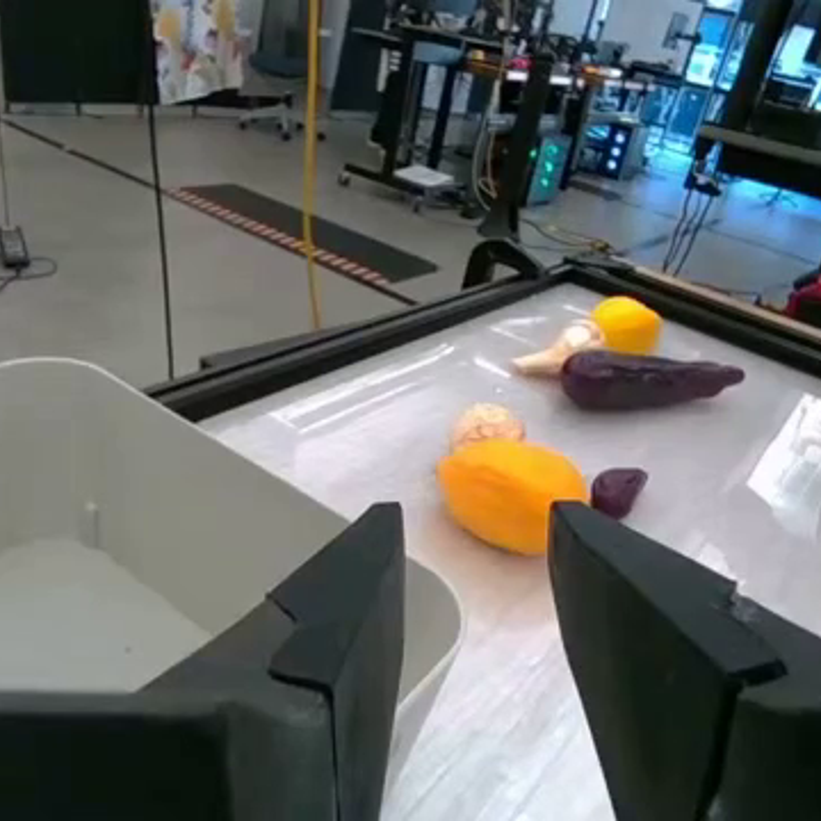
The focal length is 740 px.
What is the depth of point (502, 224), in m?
3.970
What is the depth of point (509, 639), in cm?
31.3
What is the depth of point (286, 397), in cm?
45.9
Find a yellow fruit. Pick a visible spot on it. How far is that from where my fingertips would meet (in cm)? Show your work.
Where the fingertips would meet: pixel (473, 547), depth ≈ 11.0 cm
Yellow fruit: pixel (502, 477), depth ≈ 34.8 cm
Forward = object depth − fingertip depth = 34.8 − 11.0 = 23.8 cm
Right of the fingertips ≈ 3.6 cm
Down from the fingertips ≈ 0.9 cm
Total distance = √(forward² + right² + down²) = √(23.8² + 3.6² + 0.9²) = 24.1 cm
